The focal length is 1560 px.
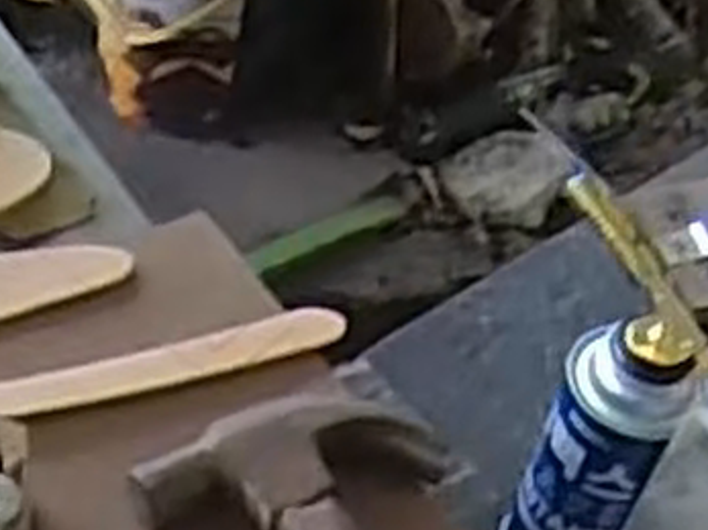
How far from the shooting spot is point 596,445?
76.5 centimetres

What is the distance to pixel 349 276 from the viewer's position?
1616mm

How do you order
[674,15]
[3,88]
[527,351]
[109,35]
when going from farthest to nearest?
[674,15]
[109,35]
[527,351]
[3,88]

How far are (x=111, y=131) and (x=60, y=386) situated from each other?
1057 mm

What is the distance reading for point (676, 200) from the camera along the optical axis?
3.424 feet

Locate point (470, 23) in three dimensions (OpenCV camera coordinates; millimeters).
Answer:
(126, -264, 1759)

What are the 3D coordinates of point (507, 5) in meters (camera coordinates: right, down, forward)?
(0.174, -0.298, 1.848)

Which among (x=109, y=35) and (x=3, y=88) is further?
(x=109, y=35)

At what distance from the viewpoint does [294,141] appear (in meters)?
1.692

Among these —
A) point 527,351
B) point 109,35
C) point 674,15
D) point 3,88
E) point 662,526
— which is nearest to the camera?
point 662,526

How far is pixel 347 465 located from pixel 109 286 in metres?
0.150

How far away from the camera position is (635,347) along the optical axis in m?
0.744

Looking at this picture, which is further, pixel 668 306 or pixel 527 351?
pixel 527 351

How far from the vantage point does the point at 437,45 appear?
172.5cm

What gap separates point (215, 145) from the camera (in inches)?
65.59

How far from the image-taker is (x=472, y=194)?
66.35 inches

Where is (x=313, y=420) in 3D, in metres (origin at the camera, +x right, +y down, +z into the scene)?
(-0.017, 0.065, 0.648)

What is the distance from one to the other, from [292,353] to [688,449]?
0.176 metres

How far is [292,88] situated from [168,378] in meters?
1.019

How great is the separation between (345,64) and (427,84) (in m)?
0.098

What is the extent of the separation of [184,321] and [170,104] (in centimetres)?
97.2

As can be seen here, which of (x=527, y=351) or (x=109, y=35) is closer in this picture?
(x=527, y=351)

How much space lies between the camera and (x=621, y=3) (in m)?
1.913
